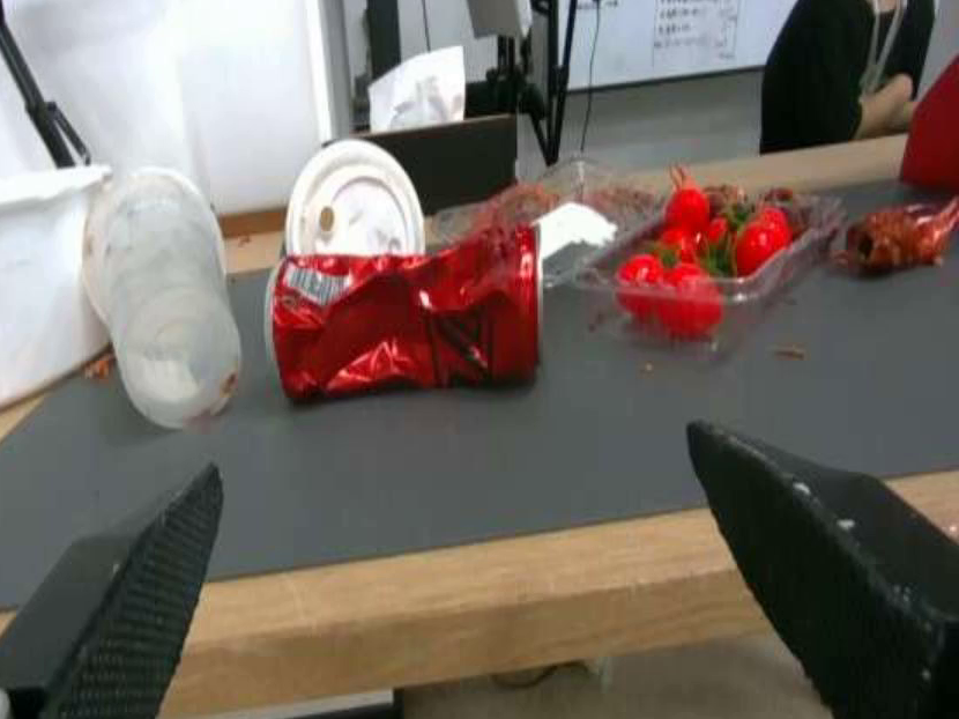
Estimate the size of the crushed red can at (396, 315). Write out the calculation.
Actual size: about 12.9 cm
Edge pixels: (266, 326), (540, 303)
Apparent size = sqrt((540 - 266)^2 + (326 - 303)^2) = 275 px
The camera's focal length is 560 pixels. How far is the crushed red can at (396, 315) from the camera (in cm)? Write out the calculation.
Depth = focal length * actual size / apparent size = 560 * 12.9 / 275 = 26.3 cm
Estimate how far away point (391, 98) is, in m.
0.70
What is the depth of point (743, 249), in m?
0.34
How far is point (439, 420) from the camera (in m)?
0.26
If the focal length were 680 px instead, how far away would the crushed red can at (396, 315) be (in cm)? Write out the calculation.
Depth = focal length * actual size / apparent size = 680 * 12.9 / 275 = 31.9 cm
